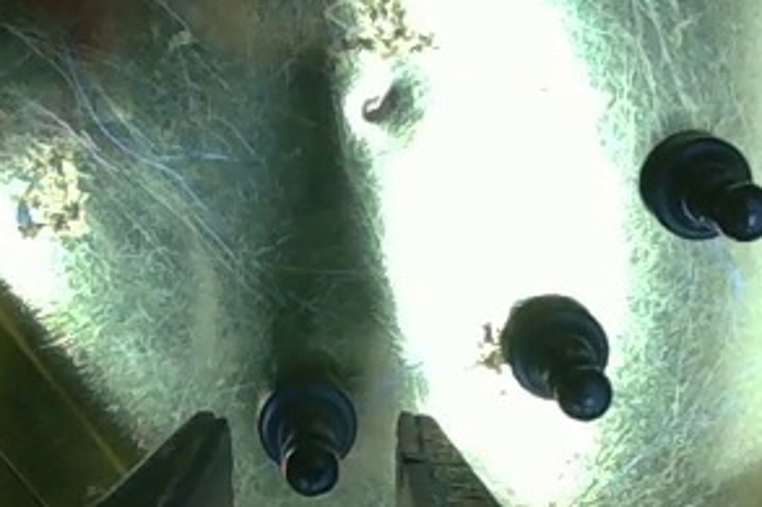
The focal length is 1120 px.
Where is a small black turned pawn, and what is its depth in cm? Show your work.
Pixel: (708, 201)
Opposite edges: (662, 223), (748, 165)
Size in pixels = sqrt((748 - 662)^2 + (223 - 165)^2) = 104 px
True size ≈ 1.5 cm
Depth = focal length * true size / size in pixels = 1120 * 1.5 / 104 = 16.2 cm
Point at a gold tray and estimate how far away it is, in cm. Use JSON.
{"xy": [224, 120], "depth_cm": 16.7}
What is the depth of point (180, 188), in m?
0.169
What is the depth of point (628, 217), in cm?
17.5
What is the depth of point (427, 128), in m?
0.169
